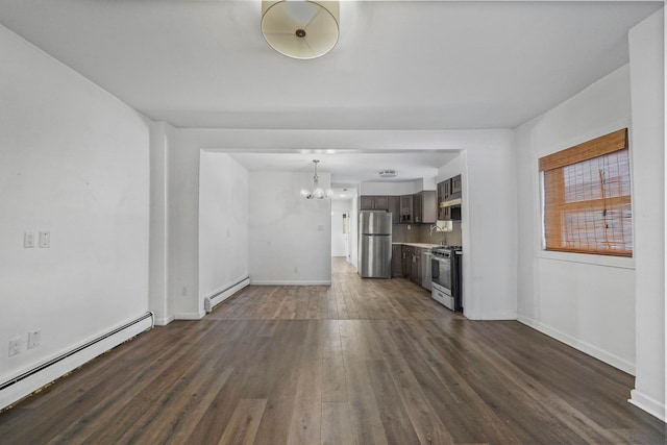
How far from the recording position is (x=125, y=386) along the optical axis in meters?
2.27

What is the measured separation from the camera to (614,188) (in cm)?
262

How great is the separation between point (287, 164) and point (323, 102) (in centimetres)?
291

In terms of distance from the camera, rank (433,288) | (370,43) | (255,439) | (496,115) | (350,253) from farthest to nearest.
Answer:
(350,253), (433,288), (496,115), (370,43), (255,439)

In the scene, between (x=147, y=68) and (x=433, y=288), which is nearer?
(x=147, y=68)

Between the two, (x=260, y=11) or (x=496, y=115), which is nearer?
(x=260, y=11)

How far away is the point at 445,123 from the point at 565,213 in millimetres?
1638

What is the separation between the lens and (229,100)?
3.07 m

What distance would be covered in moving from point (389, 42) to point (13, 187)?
276 centimetres

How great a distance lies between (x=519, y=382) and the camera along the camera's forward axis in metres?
2.32

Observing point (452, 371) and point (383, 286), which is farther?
point (383, 286)

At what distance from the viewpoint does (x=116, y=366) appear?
8.52 feet

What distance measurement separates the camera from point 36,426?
1.79 meters

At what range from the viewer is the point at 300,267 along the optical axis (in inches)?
261

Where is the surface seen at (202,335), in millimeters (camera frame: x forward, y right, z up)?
(3373, -1453, -1251)

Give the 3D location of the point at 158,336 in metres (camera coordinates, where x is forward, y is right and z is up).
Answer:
(3.34, -1.92, -1.25)

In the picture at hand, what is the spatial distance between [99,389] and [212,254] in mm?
2466

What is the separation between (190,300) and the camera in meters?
3.94

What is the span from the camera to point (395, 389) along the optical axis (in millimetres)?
2225

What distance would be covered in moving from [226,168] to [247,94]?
8.34ft

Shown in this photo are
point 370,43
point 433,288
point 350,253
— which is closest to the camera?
point 370,43

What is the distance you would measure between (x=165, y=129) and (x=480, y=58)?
3.53m

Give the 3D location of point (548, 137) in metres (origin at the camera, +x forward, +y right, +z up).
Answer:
(3.39, 2.41, 0.96)
